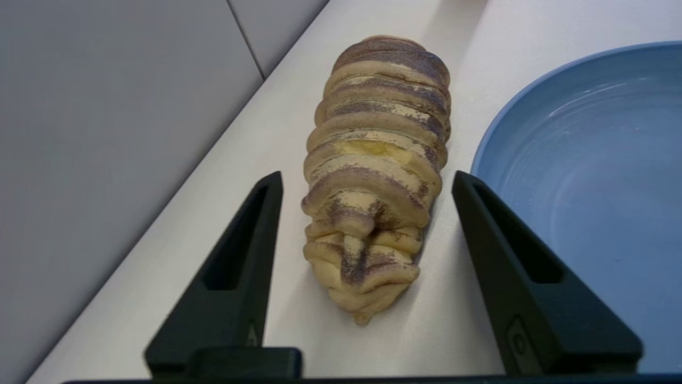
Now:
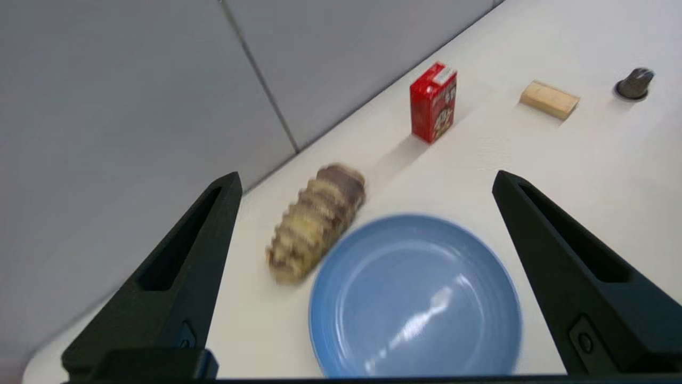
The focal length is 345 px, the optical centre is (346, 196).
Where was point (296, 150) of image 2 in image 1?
[262, 75]
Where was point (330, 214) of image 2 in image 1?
[420, 114]
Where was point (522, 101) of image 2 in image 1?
out of view
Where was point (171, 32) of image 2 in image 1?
out of view
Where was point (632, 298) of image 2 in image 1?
on the gripper
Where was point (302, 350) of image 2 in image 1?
out of view
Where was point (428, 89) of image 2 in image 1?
out of view
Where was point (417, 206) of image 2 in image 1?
[544, 68]
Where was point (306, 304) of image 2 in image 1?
[454, 333]
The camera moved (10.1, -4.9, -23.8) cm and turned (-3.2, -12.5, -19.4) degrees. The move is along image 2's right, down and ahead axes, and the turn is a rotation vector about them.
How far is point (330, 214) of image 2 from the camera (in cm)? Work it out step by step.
Match in image 1: (420, 114)
Lens distortion: small
With the camera's turn undone = (420, 114) rotated by (3.2, 12.5, 19.4) degrees = (534, 132)
Disparity in x = 534 - 330 = 204 px
Pixels from centre = 534 - 346 = 188 px
Depth = (focal length * move right - pixels from centre * move ahead) / disparity = (345 * 10.1 - 188 * (-23.8)) / 204 = (3484.5 - (-4474.4)) / 204 = 7958.9 / 204 = 39.0 cm
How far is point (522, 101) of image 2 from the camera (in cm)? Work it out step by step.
Match in image 1: out of view, so can't triangulate
Depth by eye ≈ 45.6 cm
